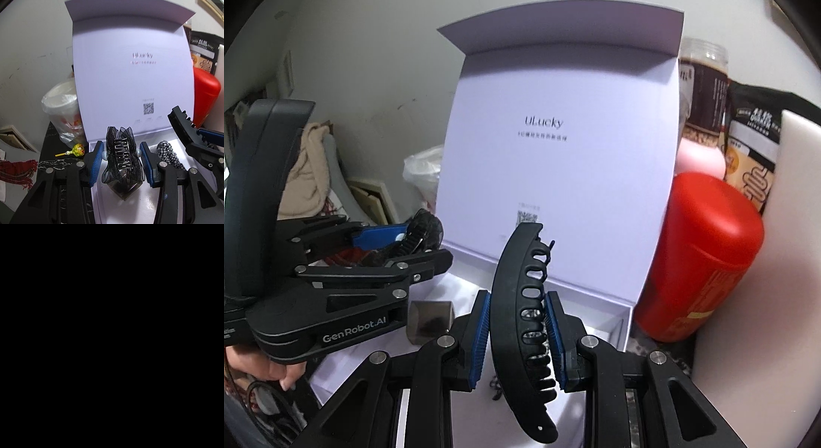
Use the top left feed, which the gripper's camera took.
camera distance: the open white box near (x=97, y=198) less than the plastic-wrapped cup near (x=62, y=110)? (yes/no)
Yes.
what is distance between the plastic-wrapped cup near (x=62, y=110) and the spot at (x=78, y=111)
It's about 26 mm.
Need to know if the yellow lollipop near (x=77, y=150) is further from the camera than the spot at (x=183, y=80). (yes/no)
Yes.
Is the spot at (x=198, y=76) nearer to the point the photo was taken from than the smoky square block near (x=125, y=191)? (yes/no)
No.
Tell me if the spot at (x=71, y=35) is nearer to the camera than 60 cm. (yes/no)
Yes.
